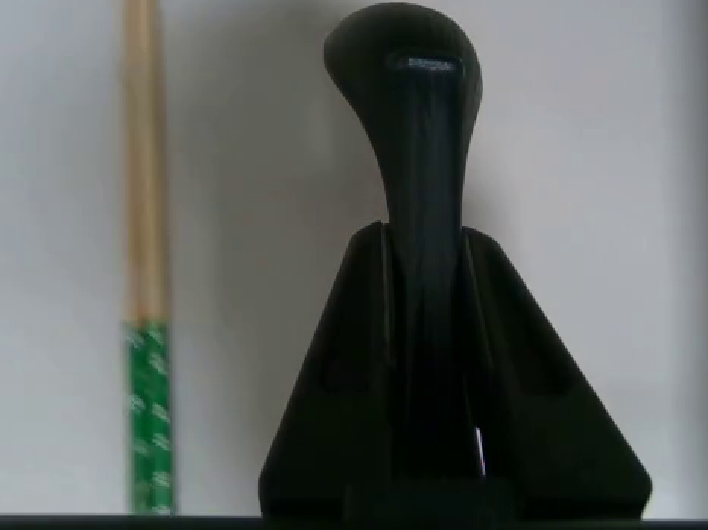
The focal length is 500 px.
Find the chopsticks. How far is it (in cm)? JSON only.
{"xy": [140, 287], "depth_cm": 19.3}
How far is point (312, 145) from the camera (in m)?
0.205
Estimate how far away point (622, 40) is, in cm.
20.4
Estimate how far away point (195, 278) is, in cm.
20.0
